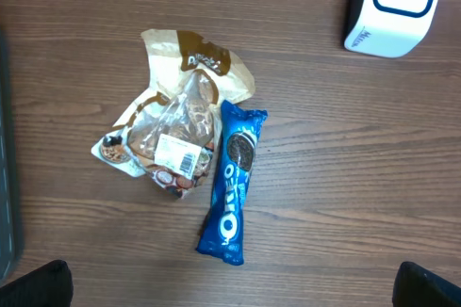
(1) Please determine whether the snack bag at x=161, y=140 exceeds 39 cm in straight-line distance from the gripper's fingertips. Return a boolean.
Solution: False
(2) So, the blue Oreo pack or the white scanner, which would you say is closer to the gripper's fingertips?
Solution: The blue Oreo pack
